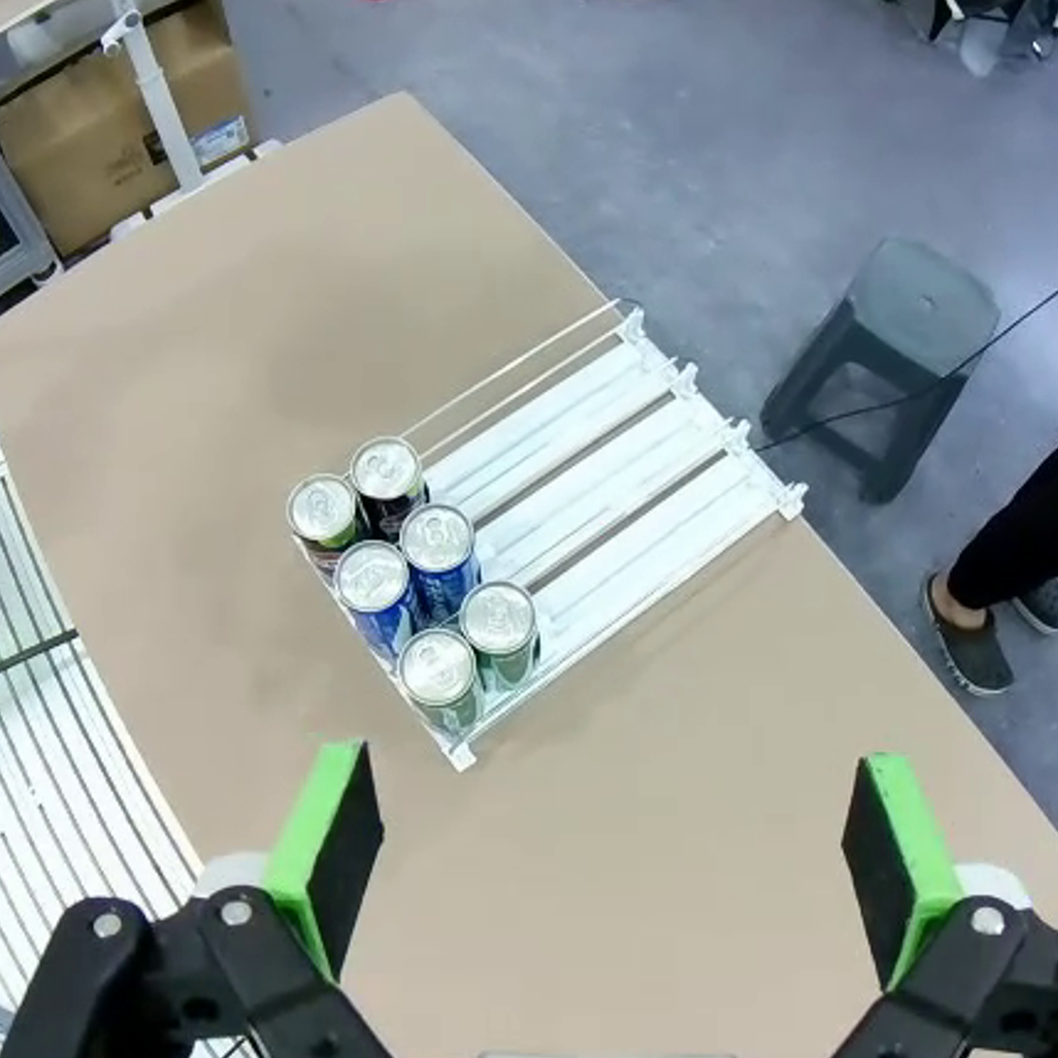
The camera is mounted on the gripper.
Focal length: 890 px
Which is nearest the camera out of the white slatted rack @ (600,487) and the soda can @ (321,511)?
the soda can
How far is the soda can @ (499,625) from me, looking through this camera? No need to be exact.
588 mm
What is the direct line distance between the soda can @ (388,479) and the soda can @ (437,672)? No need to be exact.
153 mm
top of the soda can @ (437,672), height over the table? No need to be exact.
140 mm
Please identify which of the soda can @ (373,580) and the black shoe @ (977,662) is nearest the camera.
the soda can
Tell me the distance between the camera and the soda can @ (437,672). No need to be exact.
572 mm
